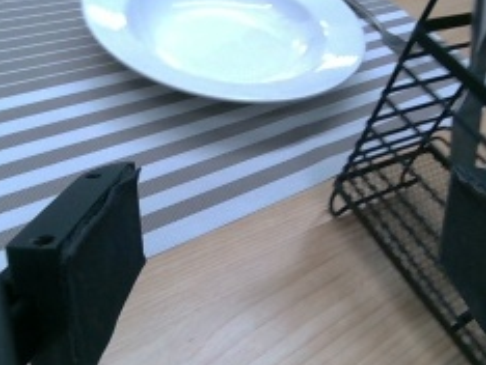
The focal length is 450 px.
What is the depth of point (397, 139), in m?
0.326
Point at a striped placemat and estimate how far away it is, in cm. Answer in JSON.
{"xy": [23, 108], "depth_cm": 28.5}
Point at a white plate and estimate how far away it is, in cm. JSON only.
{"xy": [219, 21], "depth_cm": 37.7}
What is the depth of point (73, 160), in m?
0.266
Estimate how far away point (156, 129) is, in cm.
29.5
